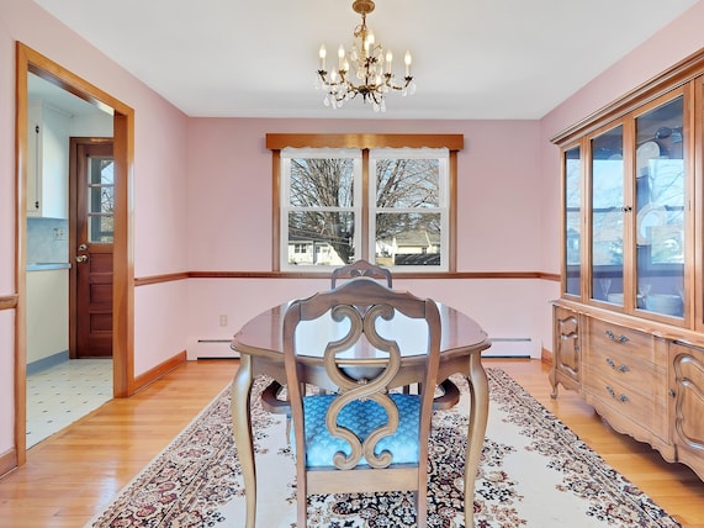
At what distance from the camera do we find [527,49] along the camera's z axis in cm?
277

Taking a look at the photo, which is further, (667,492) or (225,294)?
(225,294)

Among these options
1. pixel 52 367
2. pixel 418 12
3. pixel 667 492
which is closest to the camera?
pixel 667 492

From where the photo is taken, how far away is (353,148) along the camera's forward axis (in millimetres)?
4162

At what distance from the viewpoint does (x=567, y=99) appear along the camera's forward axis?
3638mm

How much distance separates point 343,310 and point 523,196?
11.6 feet

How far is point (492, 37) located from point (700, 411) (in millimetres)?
2275

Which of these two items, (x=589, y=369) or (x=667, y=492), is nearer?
(x=667, y=492)

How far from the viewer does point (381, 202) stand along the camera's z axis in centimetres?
430

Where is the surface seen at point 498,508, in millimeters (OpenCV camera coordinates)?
(600, 999, 1735)

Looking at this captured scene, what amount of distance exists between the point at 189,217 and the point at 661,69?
3.93 meters

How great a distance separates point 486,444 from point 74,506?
194cm

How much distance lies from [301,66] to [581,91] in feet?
7.40

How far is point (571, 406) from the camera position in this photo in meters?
2.89

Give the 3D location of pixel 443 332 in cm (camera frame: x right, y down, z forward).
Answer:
(36, 27, 168)

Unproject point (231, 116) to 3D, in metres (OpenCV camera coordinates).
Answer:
(-1.17, -1.43, 4.22)

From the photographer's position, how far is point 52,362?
13.3 ft

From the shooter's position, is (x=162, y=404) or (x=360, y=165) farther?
(x=360, y=165)

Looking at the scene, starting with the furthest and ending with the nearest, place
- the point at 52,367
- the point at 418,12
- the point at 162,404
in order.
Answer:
the point at 52,367 > the point at 162,404 > the point at 418,12

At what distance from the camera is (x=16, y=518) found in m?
1.74

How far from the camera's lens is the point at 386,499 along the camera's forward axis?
1.82 metres

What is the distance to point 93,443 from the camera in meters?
2.42

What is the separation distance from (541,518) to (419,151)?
10.8 feet
